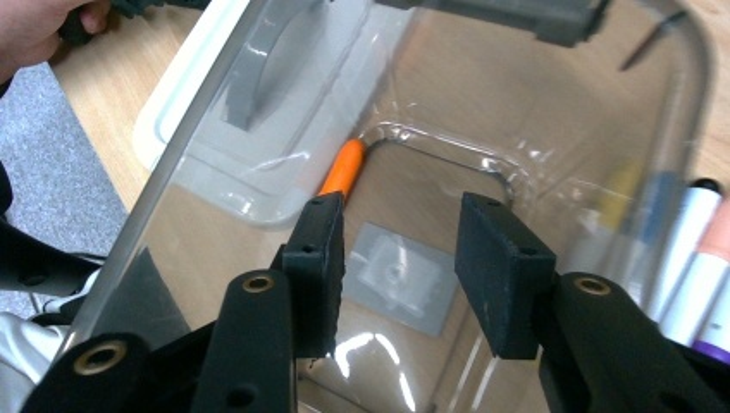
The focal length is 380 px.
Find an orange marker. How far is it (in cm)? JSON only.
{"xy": [343, 171], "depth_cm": 24.9}
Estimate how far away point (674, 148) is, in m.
0.11
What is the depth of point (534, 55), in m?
0.26
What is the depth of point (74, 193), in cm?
108.1
